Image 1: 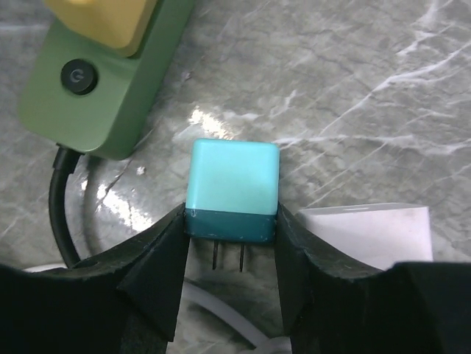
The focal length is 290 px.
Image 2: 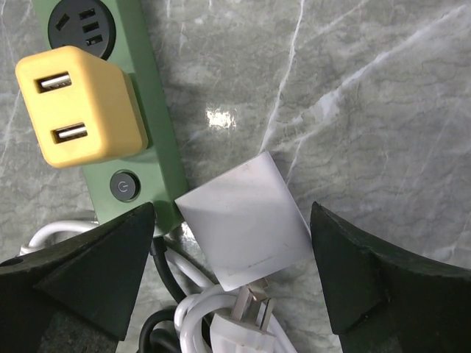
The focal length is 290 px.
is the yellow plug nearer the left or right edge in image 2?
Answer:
Left
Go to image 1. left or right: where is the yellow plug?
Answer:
Left
